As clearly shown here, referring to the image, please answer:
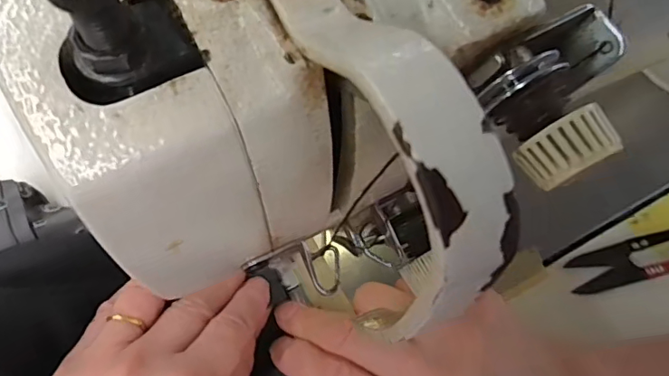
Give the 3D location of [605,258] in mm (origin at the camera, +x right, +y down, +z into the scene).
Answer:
(149, 39, 314)

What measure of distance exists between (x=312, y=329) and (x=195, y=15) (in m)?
0.195

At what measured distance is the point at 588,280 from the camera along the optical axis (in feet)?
1.008

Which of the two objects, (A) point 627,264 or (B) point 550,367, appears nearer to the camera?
(B) point 550,367

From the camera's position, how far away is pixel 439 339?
21.7 centimetres

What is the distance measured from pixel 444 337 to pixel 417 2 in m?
0.160

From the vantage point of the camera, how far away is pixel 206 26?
0.080 meters

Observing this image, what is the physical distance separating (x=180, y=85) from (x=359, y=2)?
0.031 metres

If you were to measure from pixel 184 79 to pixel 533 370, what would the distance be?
8.22 inches

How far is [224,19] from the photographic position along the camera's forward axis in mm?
80

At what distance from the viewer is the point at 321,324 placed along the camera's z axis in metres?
0.247

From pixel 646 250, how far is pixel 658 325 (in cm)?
4.0

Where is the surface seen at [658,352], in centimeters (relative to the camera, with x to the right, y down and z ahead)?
(14.2, 7.3, 25.4)

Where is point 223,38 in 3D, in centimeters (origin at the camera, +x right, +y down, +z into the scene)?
(-1.8, -2.4, 8.0)

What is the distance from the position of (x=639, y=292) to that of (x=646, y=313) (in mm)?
11

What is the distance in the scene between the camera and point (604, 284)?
30.7 cm

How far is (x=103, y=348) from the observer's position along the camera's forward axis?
8.08 inches

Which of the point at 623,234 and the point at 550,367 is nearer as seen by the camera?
the point at 550,367

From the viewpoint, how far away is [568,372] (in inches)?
9.45

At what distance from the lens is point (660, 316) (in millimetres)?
304
